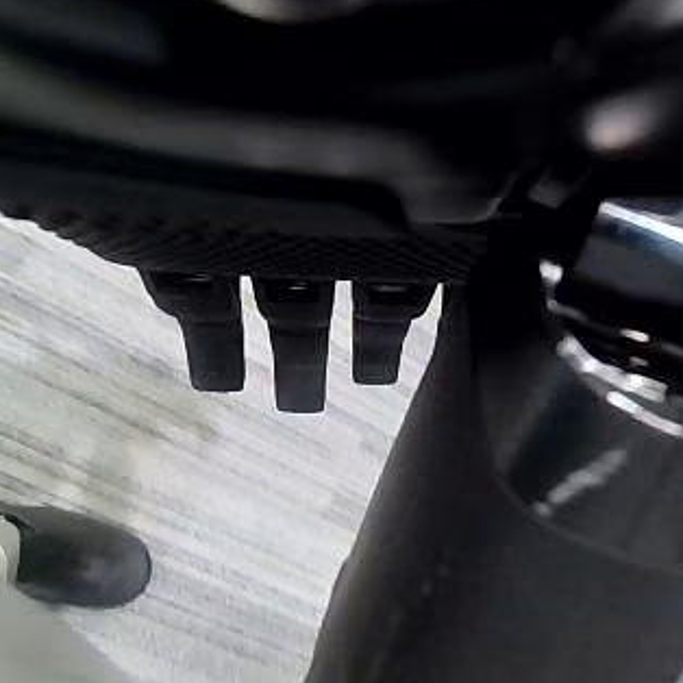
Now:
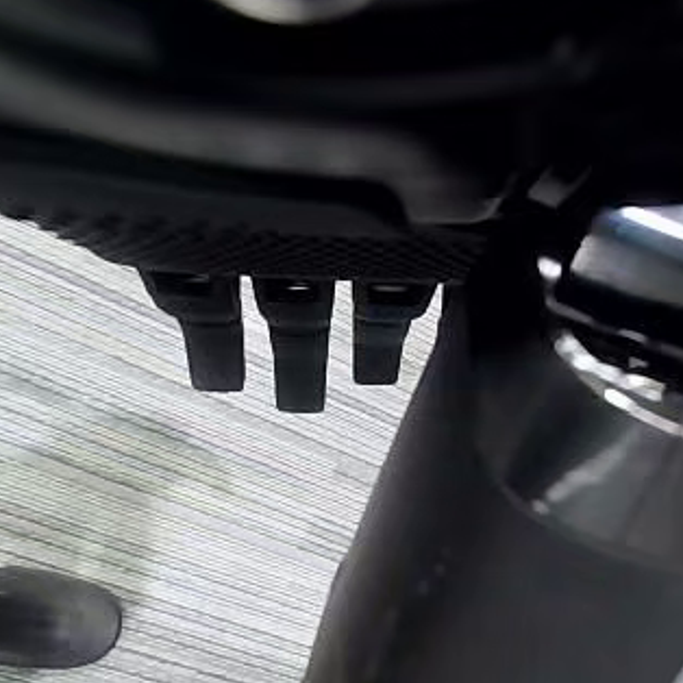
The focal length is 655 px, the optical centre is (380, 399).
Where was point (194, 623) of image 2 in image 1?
[218, 578]
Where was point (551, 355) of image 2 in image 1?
on the gripper
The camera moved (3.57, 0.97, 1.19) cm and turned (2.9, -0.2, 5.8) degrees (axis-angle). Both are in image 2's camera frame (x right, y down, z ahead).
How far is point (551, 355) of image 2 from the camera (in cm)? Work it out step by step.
Match in image 1: it moves with the camera, so can't triangulate
Depth by eye: about 6.9 cm
